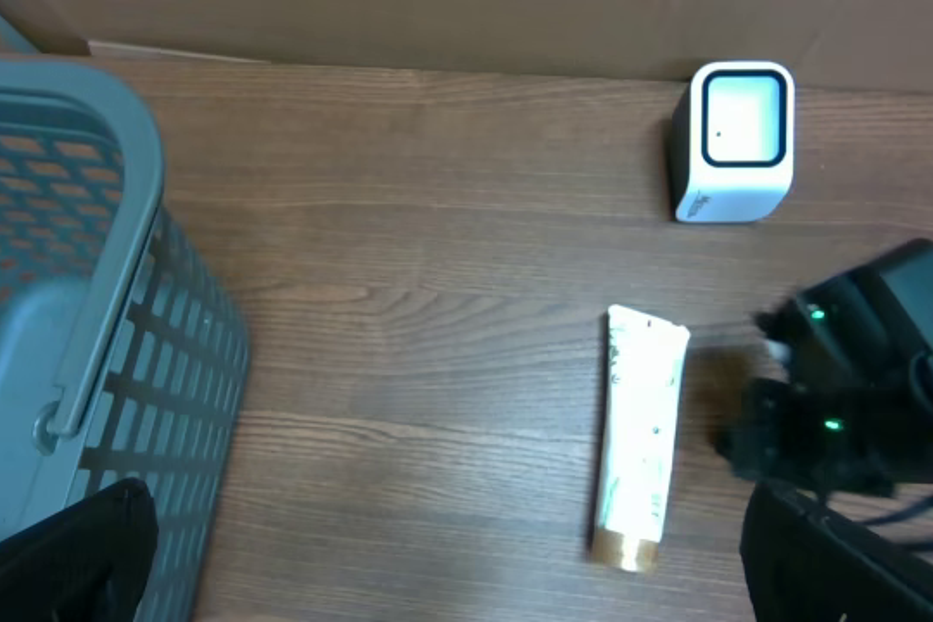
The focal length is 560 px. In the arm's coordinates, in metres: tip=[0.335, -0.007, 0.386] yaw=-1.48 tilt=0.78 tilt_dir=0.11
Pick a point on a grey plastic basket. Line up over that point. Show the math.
Grey plastic basket: pixel (75, 374)
Going straight down, the gripper lands at: (442, 504)
Gap right in the picture: about -0.153 m
Gap up in the picture: about 0.049 m
Picture right, in the arm's axes = (cos(yaw), sin(yaw)) = (cos(-1.48), sin(-1.48)) = (0.091, -0.996)
Picture up, in the arm's axes = (-sin(yaw), cos(yaw)) = (0.996, 0.091)
Move = gap right * picture right + gap up * picture up = -0.153 * (0.091, -0.996) + 0.049 * (0.996, 0.091) = (0.035, 0.157) m
New position = tip + move = (0.335, -0.007) + (0.035, 0.157) = (0.370, 0.150) m
Distance to move = sqrt(0.035^2 + 0.157^2) = 0.161 m
Lined up already (within 0.02 m)? 0.161 >= 0.02, so no
